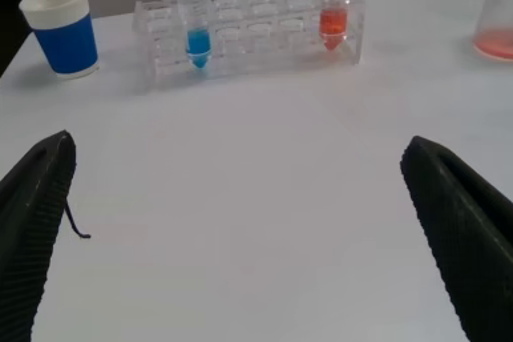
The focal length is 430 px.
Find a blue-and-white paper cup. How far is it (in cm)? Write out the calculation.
Position in the image: (56, 12)
Edge pixels: (36, 36), (92, 27)
Span in pixels = √((92 − 36)² + (36 − 27)²) = 57 px
Actual span ≈ 6.5 cm
Distance from the camera = focal length × actual span ÷ span in pixels = 430 × 6.5 ÷ 57 = 49.0 cm
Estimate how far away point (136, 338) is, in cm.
26.4
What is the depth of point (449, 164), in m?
0.10
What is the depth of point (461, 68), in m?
0.43
